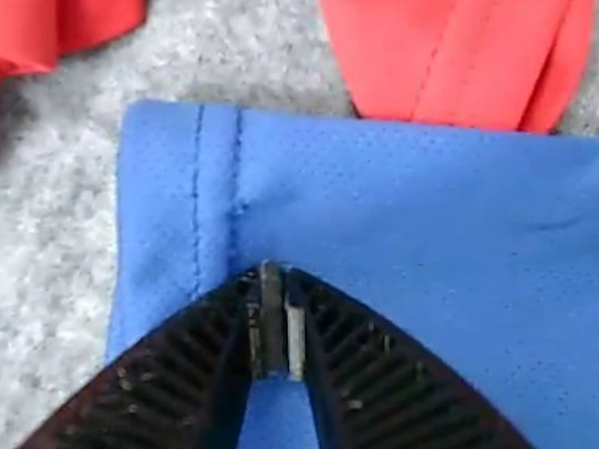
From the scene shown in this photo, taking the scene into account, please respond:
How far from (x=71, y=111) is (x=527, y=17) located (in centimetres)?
8.0

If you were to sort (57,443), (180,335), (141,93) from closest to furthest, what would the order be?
(57,443)
(180,335)
(141,93)

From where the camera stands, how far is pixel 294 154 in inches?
4.72

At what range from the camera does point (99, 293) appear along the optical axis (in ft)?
0.440

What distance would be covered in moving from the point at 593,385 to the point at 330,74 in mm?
74

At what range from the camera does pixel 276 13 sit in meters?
0.126

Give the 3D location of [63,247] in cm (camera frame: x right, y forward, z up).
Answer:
(-4.3, 13.3, -0.4)

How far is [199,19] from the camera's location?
0.414ft

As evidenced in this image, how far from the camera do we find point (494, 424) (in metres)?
0.090

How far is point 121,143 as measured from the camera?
0.390ft

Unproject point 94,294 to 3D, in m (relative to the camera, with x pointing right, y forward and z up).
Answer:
(-0.038, 0.134, -0.013)

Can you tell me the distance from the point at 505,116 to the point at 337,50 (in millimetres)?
30

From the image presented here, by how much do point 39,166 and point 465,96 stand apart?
0.251ft

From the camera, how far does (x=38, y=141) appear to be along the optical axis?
0.424ft

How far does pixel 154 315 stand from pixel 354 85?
0.053m

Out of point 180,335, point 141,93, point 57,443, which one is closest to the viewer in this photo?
point 57,443

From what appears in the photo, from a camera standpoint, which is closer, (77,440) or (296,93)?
(77,440)

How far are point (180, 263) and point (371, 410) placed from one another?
4.6cm

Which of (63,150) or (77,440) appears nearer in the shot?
(77,440)

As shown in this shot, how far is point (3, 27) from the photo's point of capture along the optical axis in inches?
4.10

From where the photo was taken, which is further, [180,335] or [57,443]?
[180,335]

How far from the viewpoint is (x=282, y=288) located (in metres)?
0.123

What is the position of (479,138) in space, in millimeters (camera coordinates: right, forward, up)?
(30, 118, 14)
